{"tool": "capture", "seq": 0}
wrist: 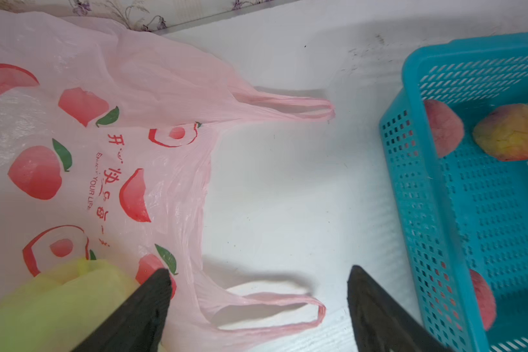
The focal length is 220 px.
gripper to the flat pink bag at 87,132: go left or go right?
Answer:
left
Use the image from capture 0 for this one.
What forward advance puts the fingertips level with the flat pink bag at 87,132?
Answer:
approximately 18.2 centimetres
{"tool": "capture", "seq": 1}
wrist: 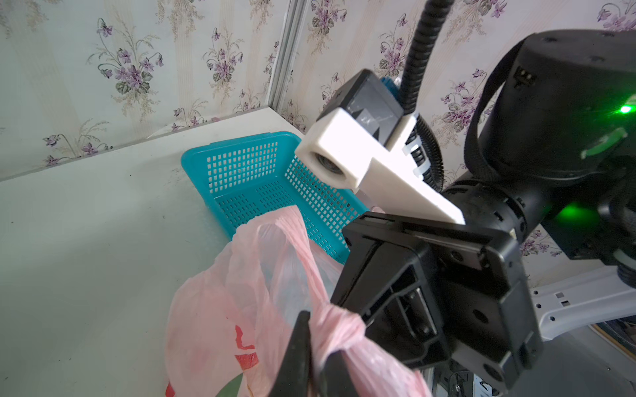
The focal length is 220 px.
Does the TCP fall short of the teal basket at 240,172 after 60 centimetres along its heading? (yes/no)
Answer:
no
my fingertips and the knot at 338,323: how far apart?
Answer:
approximately 2.0 centimetres
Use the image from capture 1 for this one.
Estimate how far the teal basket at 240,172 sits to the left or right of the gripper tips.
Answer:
left by 16.0 centimetres
